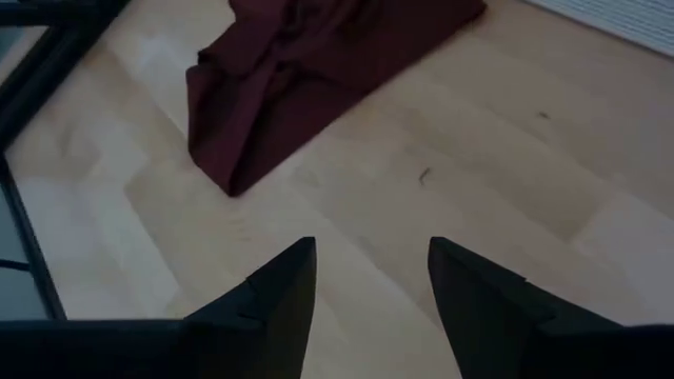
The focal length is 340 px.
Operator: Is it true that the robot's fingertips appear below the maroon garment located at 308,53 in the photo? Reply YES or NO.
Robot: YES.
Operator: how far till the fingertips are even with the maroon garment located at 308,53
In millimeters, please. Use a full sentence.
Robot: Depth-wise, along the approach, the maroon garment located at 308,53 lies in front of the fingers by 197 millimeters.
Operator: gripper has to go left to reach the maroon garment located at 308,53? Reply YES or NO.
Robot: YES
